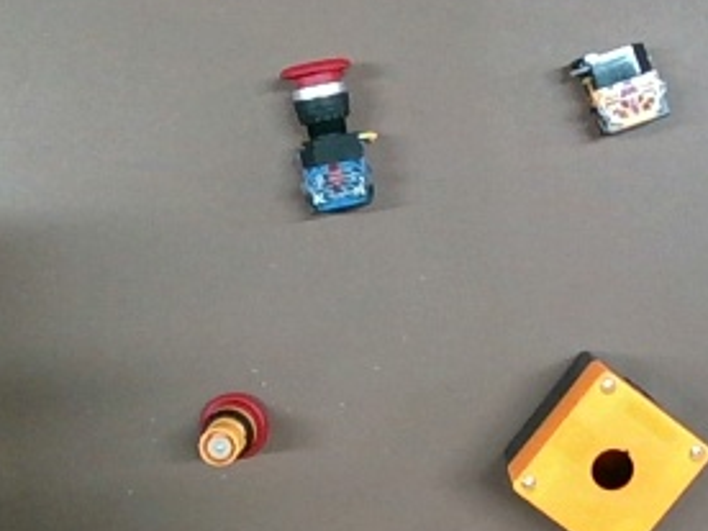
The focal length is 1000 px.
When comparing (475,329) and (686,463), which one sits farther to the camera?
(475,329)

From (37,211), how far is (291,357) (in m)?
0.162

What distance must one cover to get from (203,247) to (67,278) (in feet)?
0.258

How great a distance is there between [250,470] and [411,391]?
10.4cm

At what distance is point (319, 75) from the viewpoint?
51.9 cm

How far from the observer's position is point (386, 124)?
54.7cm

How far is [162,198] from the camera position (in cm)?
55.8

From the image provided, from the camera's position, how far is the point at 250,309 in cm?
56.1

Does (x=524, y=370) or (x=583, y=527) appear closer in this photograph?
(x=583, y=527)

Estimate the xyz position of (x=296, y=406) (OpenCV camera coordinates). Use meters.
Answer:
(-0.032, 0.080, 0.565)

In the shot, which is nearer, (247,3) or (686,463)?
(686,463)

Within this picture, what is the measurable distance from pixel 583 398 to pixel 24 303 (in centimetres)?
31.3

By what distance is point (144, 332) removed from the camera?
566mm

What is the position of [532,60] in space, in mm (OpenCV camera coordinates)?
(97, -111, 538)

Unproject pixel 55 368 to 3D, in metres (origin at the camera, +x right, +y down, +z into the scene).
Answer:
(-0.169, 0.059, 0.571)

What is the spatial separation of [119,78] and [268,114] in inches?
3.28

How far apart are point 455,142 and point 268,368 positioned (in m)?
0.164

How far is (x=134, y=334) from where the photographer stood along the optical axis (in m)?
0.567

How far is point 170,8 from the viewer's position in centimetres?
54.9

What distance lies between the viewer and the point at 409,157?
1.796 ft

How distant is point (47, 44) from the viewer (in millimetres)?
555
